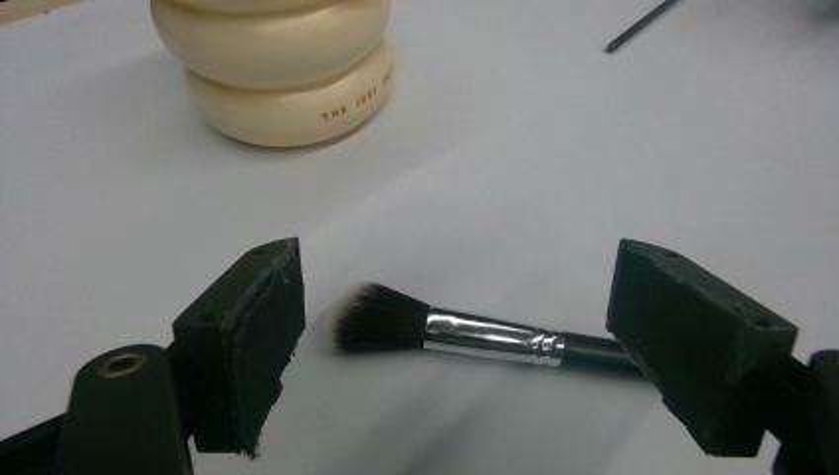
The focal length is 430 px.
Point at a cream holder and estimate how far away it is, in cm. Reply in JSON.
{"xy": [289, 64], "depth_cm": 17.2}
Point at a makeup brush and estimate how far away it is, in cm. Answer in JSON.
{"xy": [382, 321], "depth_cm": 15.3}
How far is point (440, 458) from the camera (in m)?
0.134
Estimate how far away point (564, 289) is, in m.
0.171
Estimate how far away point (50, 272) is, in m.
0.171
